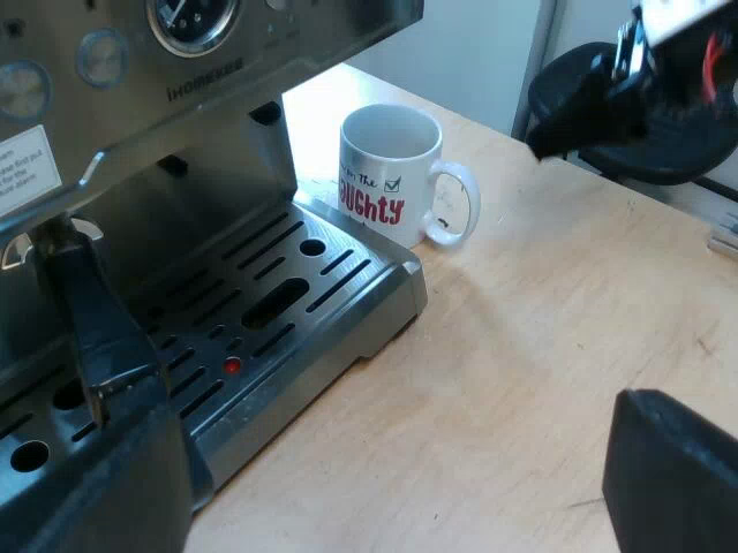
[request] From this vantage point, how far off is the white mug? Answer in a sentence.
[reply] From where the picture was taken, the white mug is about 51.4 centimetres away.
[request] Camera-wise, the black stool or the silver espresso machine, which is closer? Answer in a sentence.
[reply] When the black stool and the silver espresso machine are compared by distance to the camera, the closer is the silver espresso machine.
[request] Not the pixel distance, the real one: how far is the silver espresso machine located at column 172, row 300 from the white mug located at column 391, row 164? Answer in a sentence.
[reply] The 3D distance between the silver espresso machine located at column 172, row 300 and the white mug located at column 391, row 164 comes to 18.4 centimetres.
